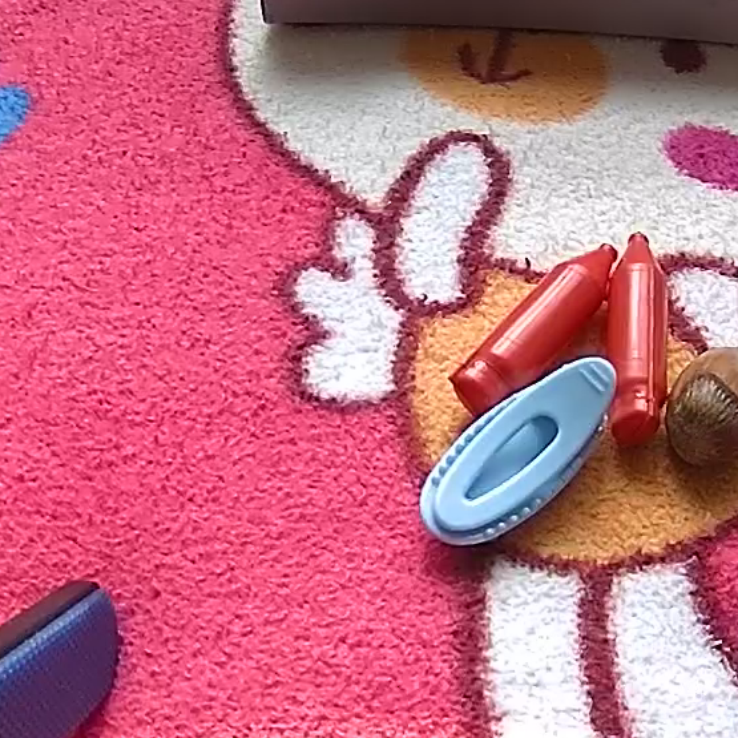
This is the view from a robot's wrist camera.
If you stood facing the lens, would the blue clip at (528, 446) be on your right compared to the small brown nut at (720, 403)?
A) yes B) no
A
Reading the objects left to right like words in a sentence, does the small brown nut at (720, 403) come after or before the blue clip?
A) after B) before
A
